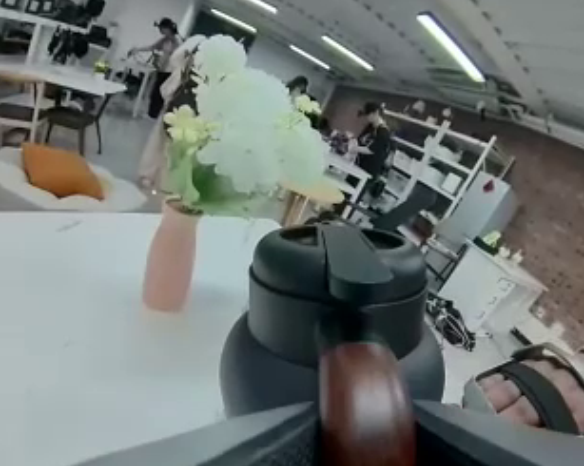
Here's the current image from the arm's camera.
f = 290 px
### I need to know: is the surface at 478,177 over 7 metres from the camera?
no

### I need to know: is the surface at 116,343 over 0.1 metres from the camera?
yes

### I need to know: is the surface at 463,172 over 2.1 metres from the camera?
yes

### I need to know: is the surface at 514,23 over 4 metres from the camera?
no

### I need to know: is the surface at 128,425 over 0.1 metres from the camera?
yes

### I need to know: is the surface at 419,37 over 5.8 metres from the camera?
no

